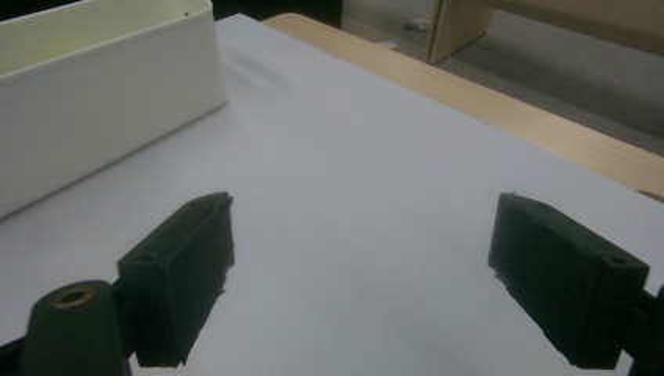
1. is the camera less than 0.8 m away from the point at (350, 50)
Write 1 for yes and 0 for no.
1
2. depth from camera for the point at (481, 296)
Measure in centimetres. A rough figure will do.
~21 cm
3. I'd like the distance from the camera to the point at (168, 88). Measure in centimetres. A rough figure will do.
~29 cm
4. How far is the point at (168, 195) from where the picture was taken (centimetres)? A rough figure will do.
~27 cm
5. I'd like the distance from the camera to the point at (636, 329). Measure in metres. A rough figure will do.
~0.06 m
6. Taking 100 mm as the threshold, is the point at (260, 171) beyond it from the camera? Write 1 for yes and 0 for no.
1
